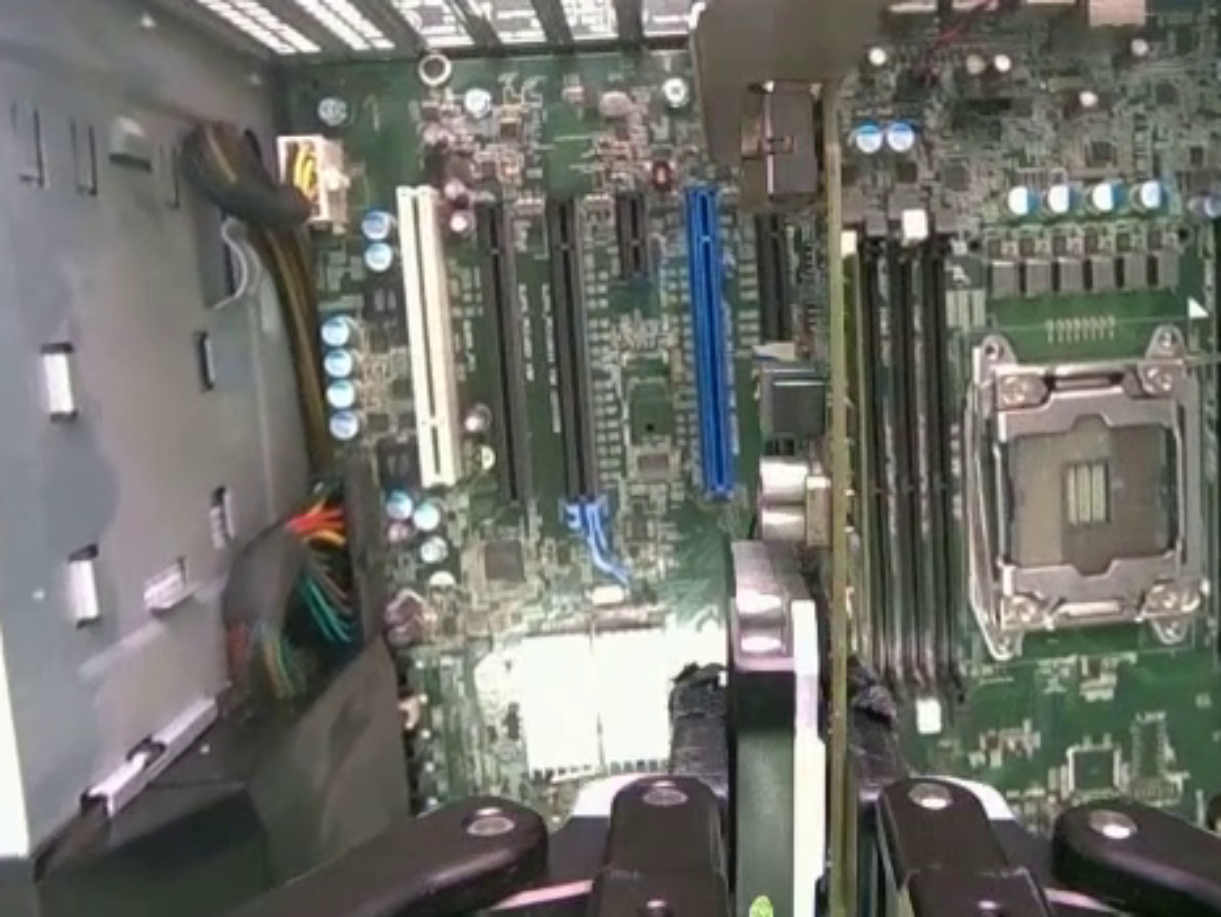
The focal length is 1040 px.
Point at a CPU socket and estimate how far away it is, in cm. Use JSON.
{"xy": [1083, 472], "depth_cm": 32.3}
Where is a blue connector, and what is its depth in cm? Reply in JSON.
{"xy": [716, 428], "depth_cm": 30.8}
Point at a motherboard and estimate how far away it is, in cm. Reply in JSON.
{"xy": [1101, 242], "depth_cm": 31.8}
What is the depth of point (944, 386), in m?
0.316
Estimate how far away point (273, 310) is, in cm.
29.2
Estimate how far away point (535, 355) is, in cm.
31.0
